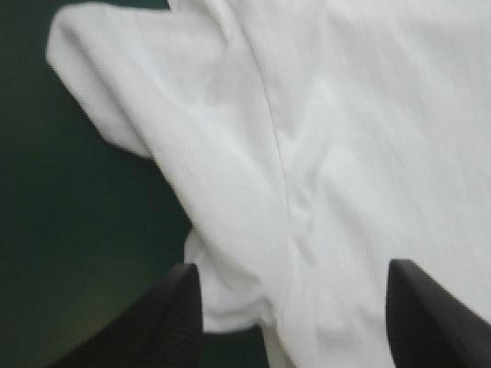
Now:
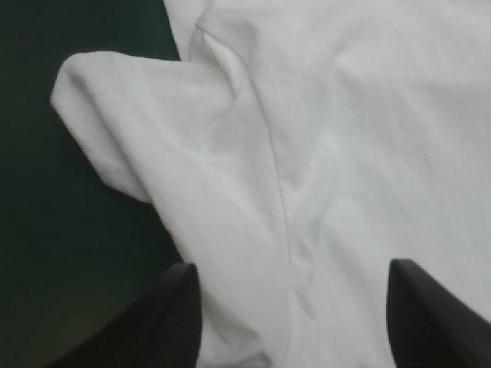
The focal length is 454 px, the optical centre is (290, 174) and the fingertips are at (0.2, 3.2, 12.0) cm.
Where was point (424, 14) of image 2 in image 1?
out of view
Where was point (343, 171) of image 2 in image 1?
[338, 119]
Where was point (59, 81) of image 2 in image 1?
[52, 37]
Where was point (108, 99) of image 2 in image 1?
[102, 53]
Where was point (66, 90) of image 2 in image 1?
[60, 46]
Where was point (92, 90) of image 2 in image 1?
[86, 45]
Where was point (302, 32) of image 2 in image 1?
out of view
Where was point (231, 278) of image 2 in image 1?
[232, 226]
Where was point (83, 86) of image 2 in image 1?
[76, 41]
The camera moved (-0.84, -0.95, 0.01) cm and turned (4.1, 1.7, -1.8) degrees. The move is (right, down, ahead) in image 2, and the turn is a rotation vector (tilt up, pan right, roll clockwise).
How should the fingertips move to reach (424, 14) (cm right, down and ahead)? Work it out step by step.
Same point in image 1: out of view, so can't triangulate
Depth: about 25.6 cm
Right of the camera = (x - centre x) * depth / focal length = (424 - 290) * 25.6 / 454 = 7.6 cm
Down from the camera = (y - centre y) * depth / focal length = (14 - 174) * 25.6 / 454 = -9.0 cm
Offset = (right, down, depth) - fingertips = (7.6, -9.0, 25.6) - (0.2, 3.2, 12.0) = (7.4, -12.2, 13.6) cm
Is that point where the fingertips would close? no
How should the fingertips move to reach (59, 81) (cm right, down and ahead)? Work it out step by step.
Same point in image 1: (52, 37)
Lens distortion: small
With the camera's turn undone = (52, 37) rotated by (-4.1, -1.7, 1.8) degrees = (43, 62)
Disparity in y = 62 - 81 = -19 px
Pixels from centre = 62 - 174 = -112 px
Depth = (focal length * move down - pixels from centre * move ahead) / disparity = (454 * (-0.95) - (-112) * 0.01) / (-19) = (-431.3 - (-1.12)) / (-19) = -430.18 / (-19) = 22.6 cm
Right of the camera = (x - centre x) * depth / focal length = (59 - 290) * 22.6 / 454 = -11.5 cm
Down from the camera = (y - centre y) * depth / focal length = (81 - 174) * 22.6 / 454 = -4.6 cm
Offset = (right, down, depth) - fingertips = (-11.5, -4.6, 22.6) - (0.2, 3.2, 12.0) = (-11.7, -7.8, 10.6) cm
Is that point where the fingertips would close? no
